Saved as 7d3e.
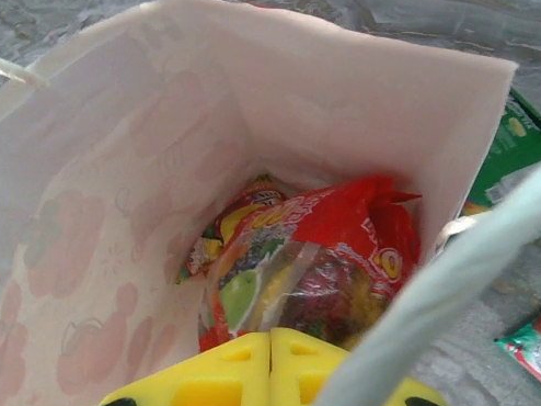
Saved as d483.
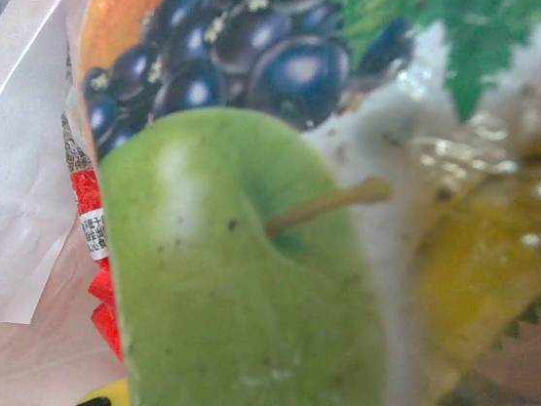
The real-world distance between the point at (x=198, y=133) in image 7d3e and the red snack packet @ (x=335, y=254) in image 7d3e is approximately 9.8 cm.
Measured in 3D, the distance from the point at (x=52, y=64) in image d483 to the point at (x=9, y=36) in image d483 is 1.3 cm.
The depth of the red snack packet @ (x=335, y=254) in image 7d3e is 19.2 cm.
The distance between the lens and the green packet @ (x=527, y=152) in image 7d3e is 33.6 cm.
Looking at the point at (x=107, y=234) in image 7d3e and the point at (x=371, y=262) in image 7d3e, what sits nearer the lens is the point at (x=371, y=262) in image 7d3e.
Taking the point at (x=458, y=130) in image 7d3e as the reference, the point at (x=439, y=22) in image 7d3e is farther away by 25.7 cm.
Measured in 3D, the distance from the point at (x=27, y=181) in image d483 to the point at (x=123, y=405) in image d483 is 10.4 cm.
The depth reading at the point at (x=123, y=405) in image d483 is 6.0 cm.
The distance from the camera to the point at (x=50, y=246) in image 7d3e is 19.2 cm.
